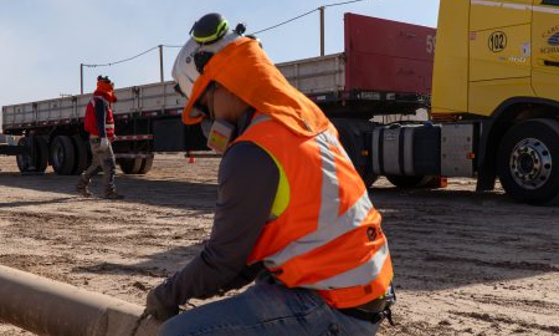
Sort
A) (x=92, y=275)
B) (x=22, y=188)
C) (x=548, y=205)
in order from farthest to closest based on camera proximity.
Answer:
(x=22, y=188) > (x=548, y=205) > (x=92, y=275)

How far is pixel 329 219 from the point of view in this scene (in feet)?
6.96

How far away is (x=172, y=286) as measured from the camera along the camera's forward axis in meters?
2.33

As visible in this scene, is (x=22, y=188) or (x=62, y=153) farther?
(x=62, y=153)

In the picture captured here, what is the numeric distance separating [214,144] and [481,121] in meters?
7.11

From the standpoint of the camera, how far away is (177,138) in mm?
14438

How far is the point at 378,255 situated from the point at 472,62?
698cm

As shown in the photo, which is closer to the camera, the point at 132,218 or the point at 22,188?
the point at 132,218

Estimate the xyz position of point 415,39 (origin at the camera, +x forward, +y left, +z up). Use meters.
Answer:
(11.14, -2.21, 2.09)

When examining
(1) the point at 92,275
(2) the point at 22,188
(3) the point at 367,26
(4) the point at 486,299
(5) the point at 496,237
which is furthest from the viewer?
(2) the point at 22,188

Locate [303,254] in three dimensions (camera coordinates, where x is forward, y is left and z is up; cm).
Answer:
(213, -8, -27)

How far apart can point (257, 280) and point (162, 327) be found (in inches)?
14.3

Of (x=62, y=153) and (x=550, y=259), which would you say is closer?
(x=550, y=259)

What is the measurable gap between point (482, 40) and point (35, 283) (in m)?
6.83

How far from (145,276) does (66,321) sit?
7.09ft

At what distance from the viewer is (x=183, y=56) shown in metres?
2.59

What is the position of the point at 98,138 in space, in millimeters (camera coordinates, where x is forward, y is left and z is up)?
(10426, 2738, 441)

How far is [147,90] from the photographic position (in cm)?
1493

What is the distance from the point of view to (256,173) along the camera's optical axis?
207 cm

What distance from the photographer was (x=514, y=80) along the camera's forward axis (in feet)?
27.2

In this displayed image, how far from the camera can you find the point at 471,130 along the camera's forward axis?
29.3 feet

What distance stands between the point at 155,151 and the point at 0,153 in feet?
18.3

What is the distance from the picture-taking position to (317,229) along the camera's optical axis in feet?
6.93
